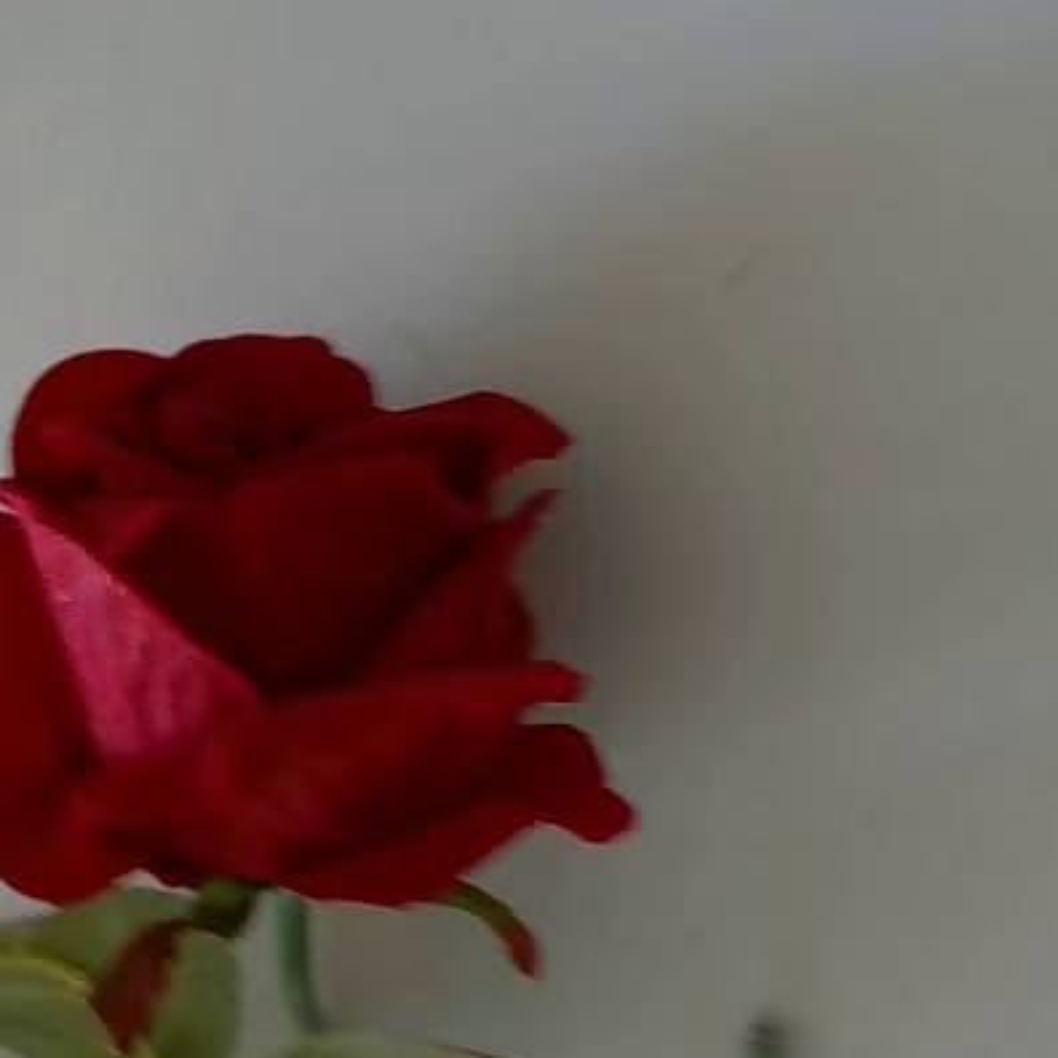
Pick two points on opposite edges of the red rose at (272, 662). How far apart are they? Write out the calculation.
True size ≈ 6.5 cm
Endpoints: (272, 340), (272, 883)
Size in pixels = 883 - 340 = 543 px
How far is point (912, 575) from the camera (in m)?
0.16
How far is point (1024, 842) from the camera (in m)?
0.16
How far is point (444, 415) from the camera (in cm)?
12.4
